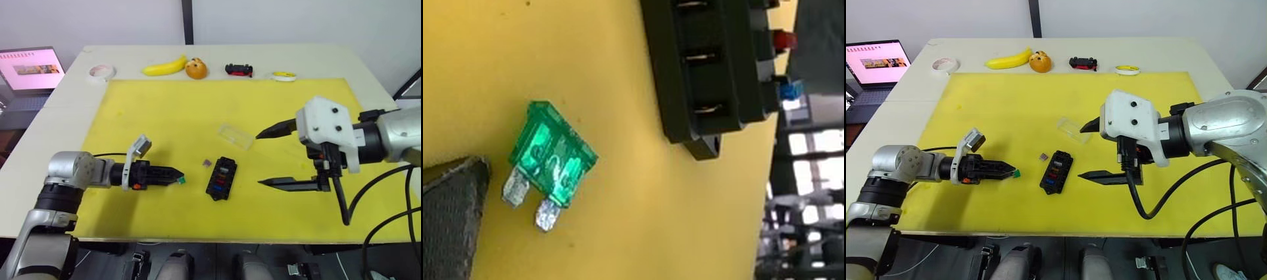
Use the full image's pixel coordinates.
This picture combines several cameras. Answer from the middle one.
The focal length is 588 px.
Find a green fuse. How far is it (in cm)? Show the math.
Location: (550, 163)
Opposite edges: (519, 204), (568, 124)
Size in pixels = sqrt((568 - 519)**2 + (204 - 124)**2) = 94 px
Real size ~ 1.8 cm
Depth = focal length * real size / size in pixels = 588 * 1.8 / 94 = 11.3 cm
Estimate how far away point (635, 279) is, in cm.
14.5
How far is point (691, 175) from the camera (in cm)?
20.4
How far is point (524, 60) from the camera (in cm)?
11.5
